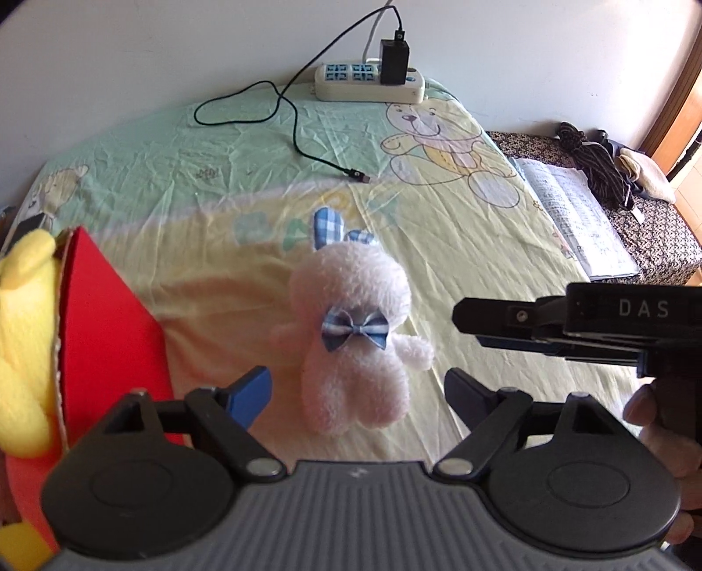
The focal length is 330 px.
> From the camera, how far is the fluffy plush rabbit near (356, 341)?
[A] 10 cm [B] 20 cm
B
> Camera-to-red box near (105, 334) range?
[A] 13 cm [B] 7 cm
A
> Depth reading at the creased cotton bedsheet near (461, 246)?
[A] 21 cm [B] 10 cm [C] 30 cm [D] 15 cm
C
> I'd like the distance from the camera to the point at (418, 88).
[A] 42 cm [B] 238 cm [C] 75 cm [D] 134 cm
A
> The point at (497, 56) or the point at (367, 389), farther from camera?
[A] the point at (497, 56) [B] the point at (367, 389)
A
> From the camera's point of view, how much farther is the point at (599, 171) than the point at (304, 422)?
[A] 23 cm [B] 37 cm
B
